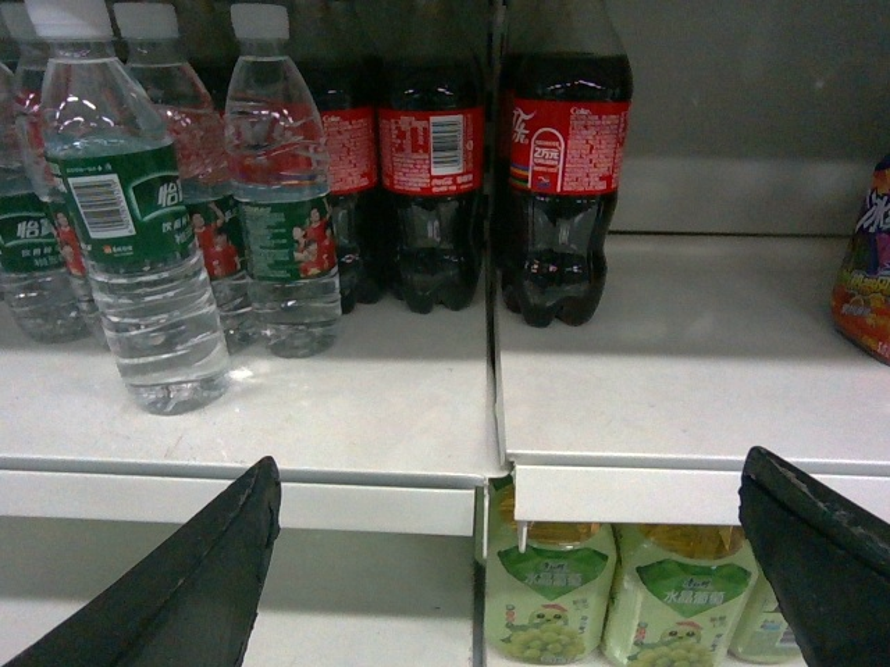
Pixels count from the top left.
Query: Q: lateral offset of the snack bag at <865, 266> from the end effector's fingertips. In m, please.
Result: right: 0.274
Query: how far forward must the claw go to be level with the snack bag at <865, 266>
In m, please.
Result: 0.291
